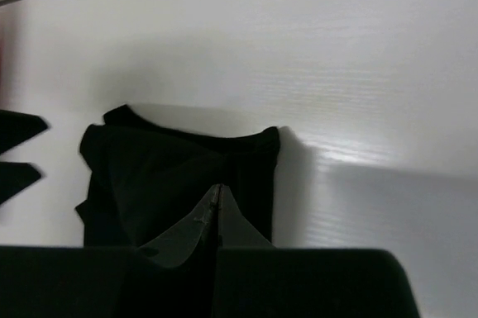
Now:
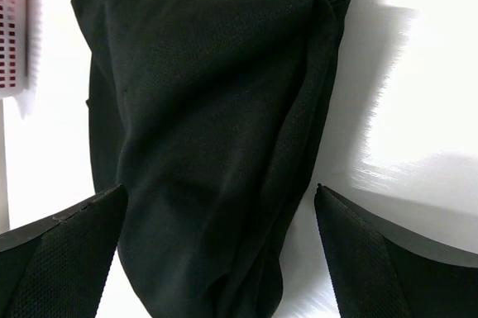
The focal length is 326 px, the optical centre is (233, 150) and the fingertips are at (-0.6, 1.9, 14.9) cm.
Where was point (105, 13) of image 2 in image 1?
[108, 152]
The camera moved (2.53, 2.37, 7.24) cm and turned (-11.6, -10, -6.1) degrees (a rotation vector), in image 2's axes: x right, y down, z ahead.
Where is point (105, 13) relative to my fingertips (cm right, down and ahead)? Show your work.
In image 1: (108, 152)
Lens distortion: small
With the camera's turn undone = (108, 152) rotated by (11.6, 10, 6.1) degrees = (172, 77)
Disparity in x = 172 - 105 = 67 px
Pixels from centre = 172 - 233 = -61 px
Depth = (focal length × move right - pixels from centre × move ahead) / disparity = (326 × 2.53 - (-61) × 7.24) / 67 = (824.78 - (-441.64)) / 67 = 1266.42 / 67 = 18.9 cm
Right of the camera = (x - centre x) × depth / focal length = (105 - 233) × 18.9 / 326 = -7.4 cm
Down from the camera = (y - centre y) × depth / focal length = (13 - 150) × 18.9 / 326 = -7.9 cm
Offset = (right, down, depth) - fingertips = (-7.4, -7.9, 18.9) - (-0.6, 1.9, 14.9) = (-6.8, -9.8, 4.0) cm
Would the fingertips close on that exact spot? no
